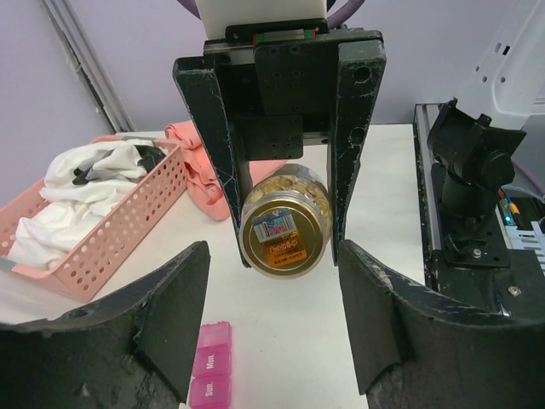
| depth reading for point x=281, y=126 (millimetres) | 204 |
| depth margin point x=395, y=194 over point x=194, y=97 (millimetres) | 343 |
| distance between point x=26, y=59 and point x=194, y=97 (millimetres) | 721 |
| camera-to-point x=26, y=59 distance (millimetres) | 660 |
